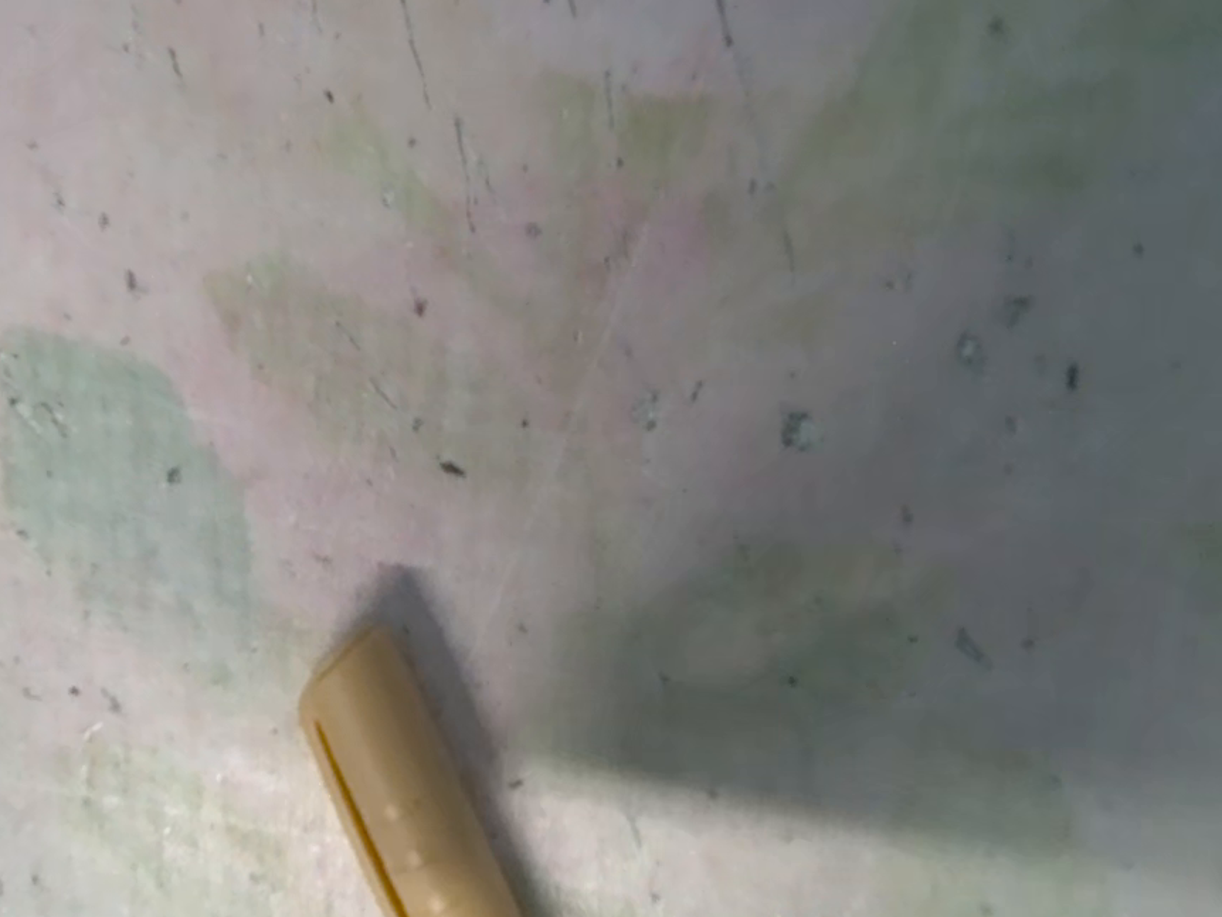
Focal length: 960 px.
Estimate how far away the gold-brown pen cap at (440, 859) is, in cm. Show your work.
Actual size: about 1.7 cm
Edges: (373, 891), (490, 837)
Size in the image = sqrt((490 - 373)^2 + (891 - 837)^2) = 129 px
Depth = focal length * actual size / size in the image = 960 * 1.7 / 129 = 12.7 cm
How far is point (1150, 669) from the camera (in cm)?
11.0
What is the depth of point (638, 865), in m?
0.126
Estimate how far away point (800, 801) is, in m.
0.120
